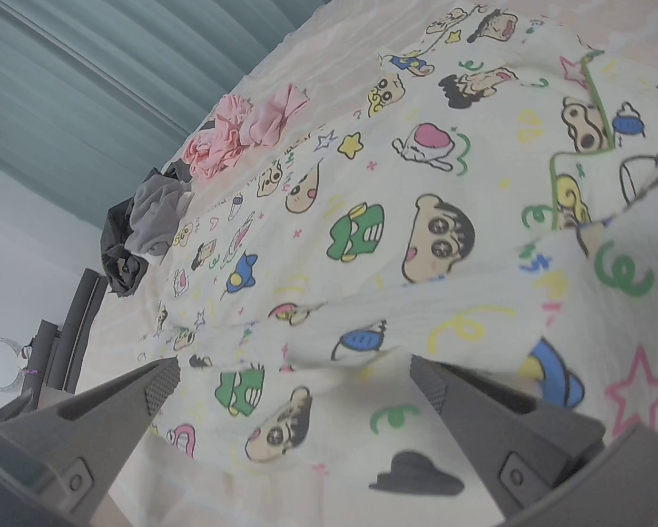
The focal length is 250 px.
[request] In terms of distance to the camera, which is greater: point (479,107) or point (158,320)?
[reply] Point (158,320).
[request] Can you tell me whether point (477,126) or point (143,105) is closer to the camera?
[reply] Point (477,126).
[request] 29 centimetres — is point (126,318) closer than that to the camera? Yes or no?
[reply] No.
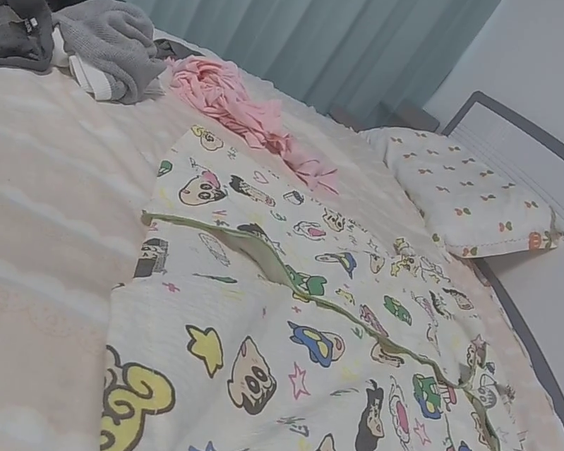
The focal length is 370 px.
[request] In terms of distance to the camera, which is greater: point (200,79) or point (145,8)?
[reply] Point (145,8).
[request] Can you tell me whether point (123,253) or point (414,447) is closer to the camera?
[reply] Point (123,253).
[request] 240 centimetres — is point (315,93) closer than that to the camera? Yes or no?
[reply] Yes.
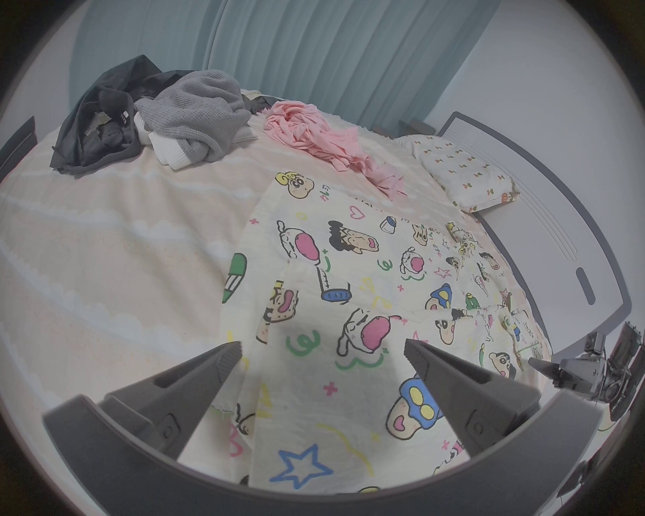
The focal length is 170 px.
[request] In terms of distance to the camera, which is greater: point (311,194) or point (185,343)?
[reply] Point (311,194).
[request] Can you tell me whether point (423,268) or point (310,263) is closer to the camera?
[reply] Point (310,263).
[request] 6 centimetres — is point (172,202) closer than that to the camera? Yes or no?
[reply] No.
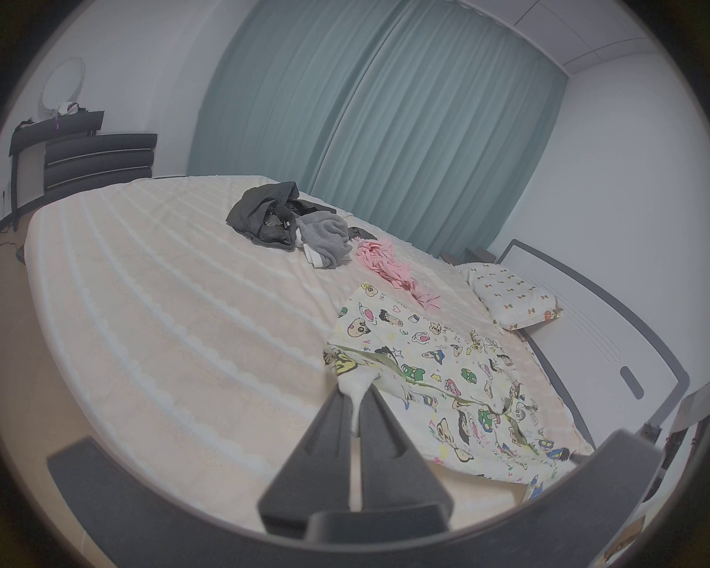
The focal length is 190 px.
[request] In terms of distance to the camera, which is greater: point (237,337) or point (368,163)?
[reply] Point (368,163).
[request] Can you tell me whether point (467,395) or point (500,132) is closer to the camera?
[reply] Point (467,395).
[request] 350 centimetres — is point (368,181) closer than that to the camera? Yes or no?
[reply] Yes.
